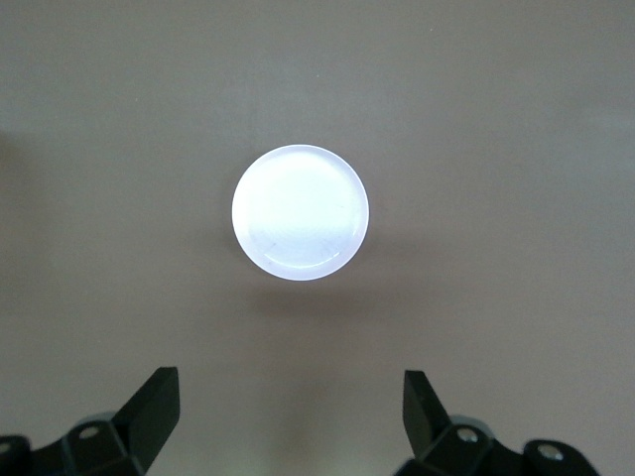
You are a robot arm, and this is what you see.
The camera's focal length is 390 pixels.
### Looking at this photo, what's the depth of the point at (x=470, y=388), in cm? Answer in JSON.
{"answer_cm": 58.9}

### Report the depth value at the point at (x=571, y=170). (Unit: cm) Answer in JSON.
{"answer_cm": 54.2}

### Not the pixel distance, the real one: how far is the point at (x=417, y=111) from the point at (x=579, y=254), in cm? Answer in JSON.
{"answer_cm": 32.2}

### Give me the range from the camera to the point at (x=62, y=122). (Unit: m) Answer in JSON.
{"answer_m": 0.506}

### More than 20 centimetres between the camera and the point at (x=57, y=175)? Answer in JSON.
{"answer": true}

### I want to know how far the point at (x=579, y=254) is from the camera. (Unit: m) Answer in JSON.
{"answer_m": 0.563}

